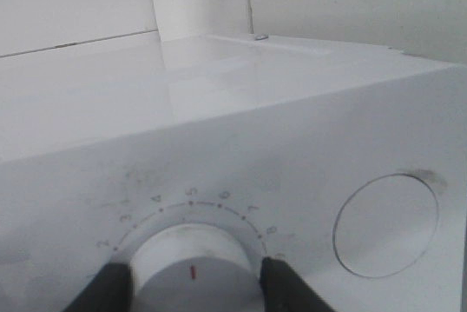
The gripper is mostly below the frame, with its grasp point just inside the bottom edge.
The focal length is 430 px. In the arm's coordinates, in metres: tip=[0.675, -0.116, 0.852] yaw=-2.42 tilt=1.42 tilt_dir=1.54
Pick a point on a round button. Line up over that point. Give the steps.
Round button: at (384, 227)
Spot straight below the gripper: (192, 295)
Offset right in the image ≈ -0.008 m (as if seen from straight overhead; perspective puts the point's pixel right of the landing spot)
Offset up in the image ≈ -0.006 m (as if seen from straight overhead; perspective puts the point's pixel above the landing spot)
Image right, in the arm's axes = (cos(yaw), sin(yaw)) = (cos(-2.42), sin(-2.42)) = (-0.751, -0.661)
Image up, in the arm's axes = (-sin(yaw), cos(yaw)) = (0.661, -0.751)
Move = offset right × image right + offset up × image up = -0.008 × (-0.751, -0.661) + (-0.006) × (0.661, -0.751) = (0.002, 0.010) m
New position = tip + move = (0.675, -0.116) + (0.002, 0.010) = (0.677, -0.106) m
Length of the move = √(0.002² + 0.010²) = 0.010 m
Lined up before moving (within 0.02 m)? 0.010 < 0.02, so yes
